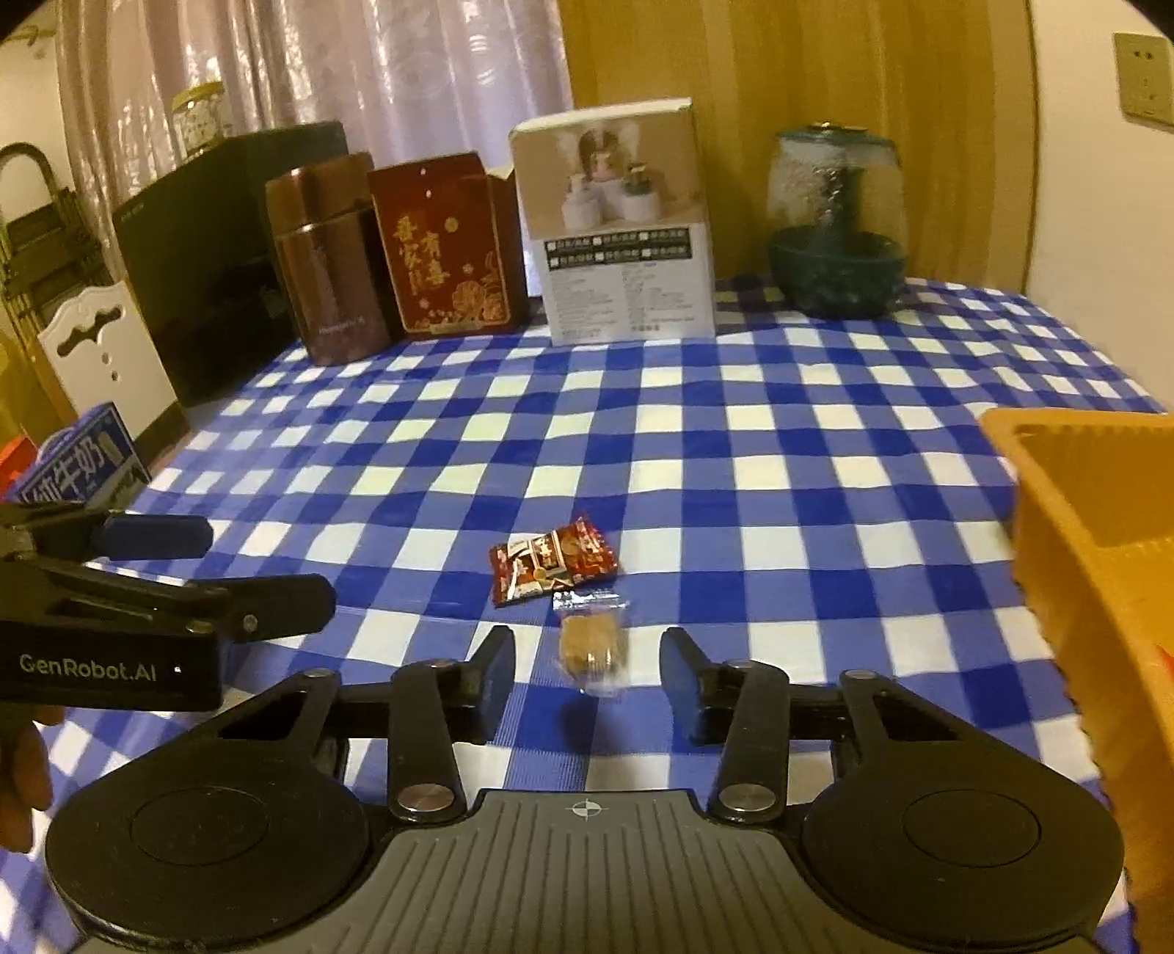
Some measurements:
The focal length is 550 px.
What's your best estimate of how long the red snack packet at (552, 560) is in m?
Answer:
0.053 m
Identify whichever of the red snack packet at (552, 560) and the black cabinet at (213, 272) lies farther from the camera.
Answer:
the black cabinet
